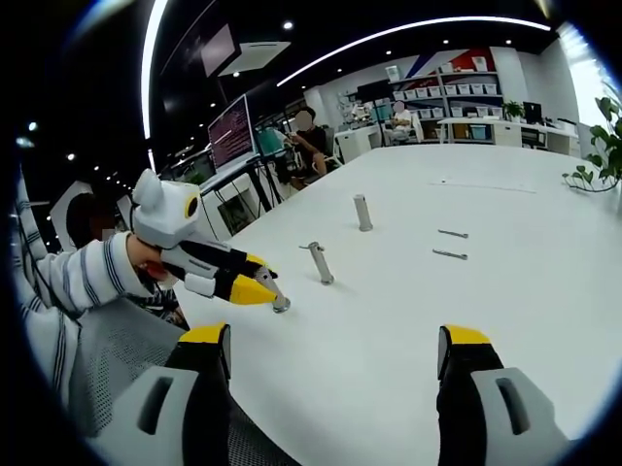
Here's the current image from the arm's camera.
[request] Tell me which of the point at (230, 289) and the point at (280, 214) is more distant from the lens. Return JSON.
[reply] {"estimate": "point at (280, 214)"}
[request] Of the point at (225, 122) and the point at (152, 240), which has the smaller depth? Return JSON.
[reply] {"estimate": "point at (152, 240)"}
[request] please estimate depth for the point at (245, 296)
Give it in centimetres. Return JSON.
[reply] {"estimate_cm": 19.4}
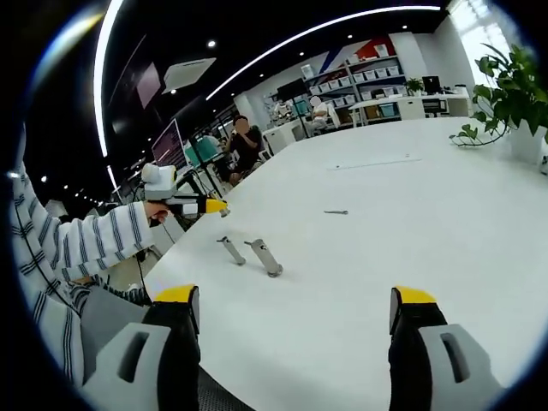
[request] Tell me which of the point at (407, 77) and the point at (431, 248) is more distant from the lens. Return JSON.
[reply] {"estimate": "point at (407, 77)"}
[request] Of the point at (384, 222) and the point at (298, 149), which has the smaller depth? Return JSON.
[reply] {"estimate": "point at (384, 222)"}
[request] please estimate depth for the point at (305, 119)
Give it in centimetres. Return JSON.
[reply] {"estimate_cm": 390.6}
